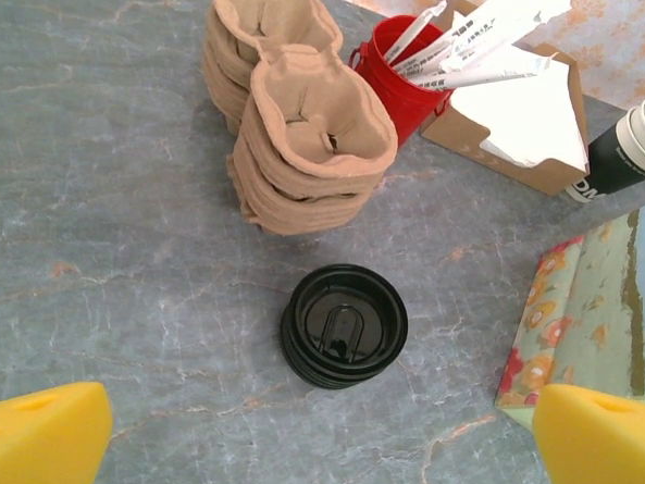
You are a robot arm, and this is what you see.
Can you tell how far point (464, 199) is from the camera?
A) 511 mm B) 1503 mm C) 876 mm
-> A
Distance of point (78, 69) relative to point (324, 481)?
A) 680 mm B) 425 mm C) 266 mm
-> B
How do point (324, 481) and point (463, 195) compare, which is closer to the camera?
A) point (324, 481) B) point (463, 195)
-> A
